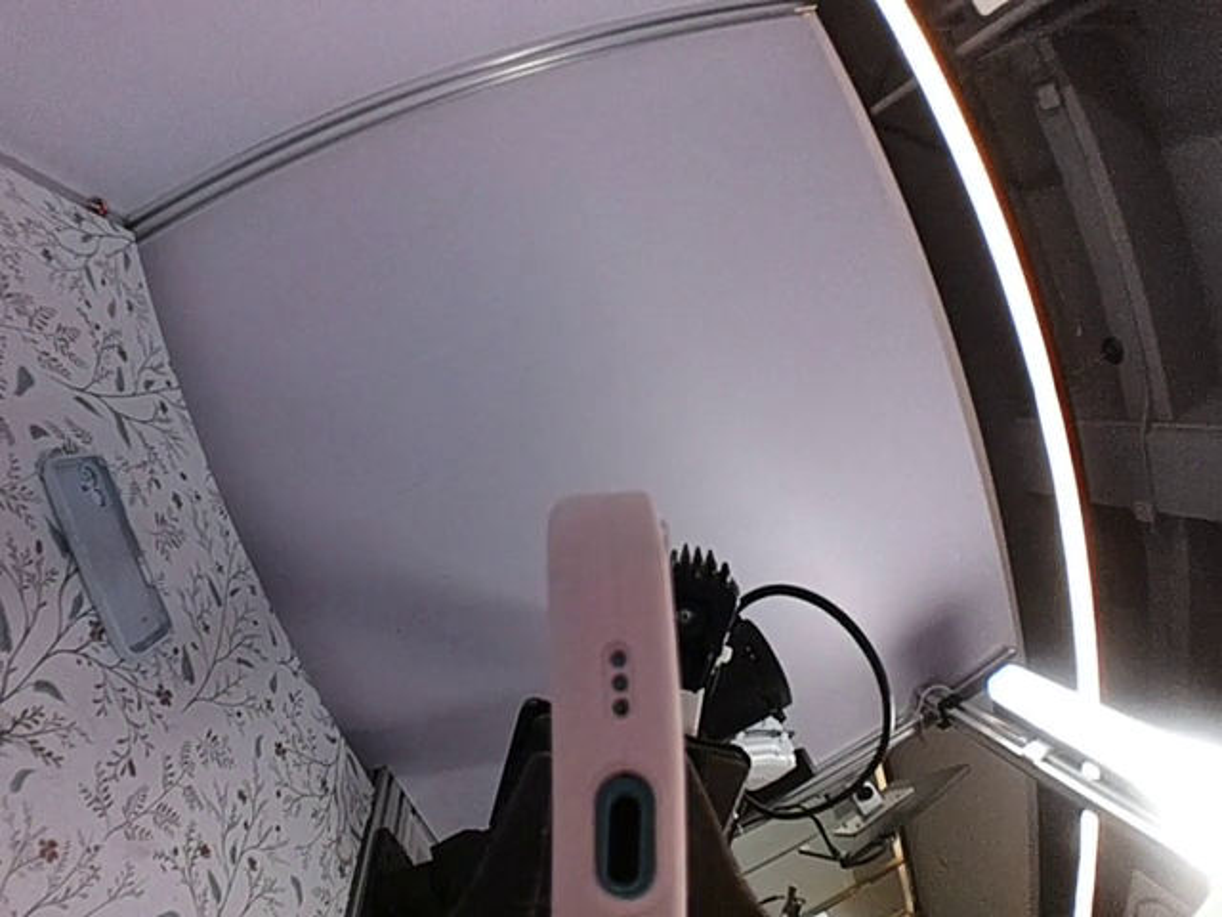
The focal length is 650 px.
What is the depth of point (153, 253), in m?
0.62
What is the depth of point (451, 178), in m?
0.69
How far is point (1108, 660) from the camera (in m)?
2.16
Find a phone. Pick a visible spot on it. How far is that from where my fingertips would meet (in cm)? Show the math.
Where the fingertips would meet: at (607, 779), depth ≈ 9.4 cm
Phone: at (617, 725), depth ≈ 5.5 cm
Ahead = object depth − fingertip depth = 5.5 − 9.4 = -3.9 cm
Right of the fingertips ≈ 0.1 cm
Down from the fingertips ≈ -2.7 cm
Straight-line distance = √(ahead² + right² + down²) = √((-3.9)² + 0.1² + (-2.7)²) = 4.7 cm
